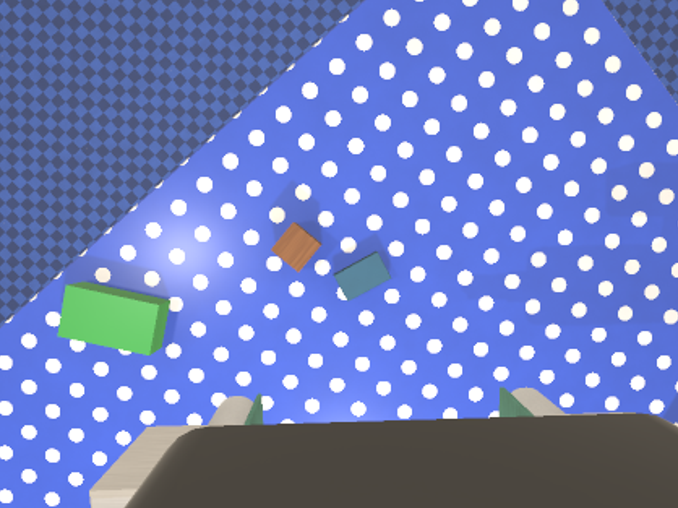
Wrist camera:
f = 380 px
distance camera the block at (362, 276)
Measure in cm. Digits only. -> 38.5
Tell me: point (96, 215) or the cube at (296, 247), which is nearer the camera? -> cube at (296, 247)
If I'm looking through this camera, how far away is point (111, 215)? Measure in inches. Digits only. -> 49.2
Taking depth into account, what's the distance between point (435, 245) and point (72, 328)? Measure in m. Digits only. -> 0.374
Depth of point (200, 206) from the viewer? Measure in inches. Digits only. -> 15.6
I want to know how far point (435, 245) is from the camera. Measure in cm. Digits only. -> 40.1
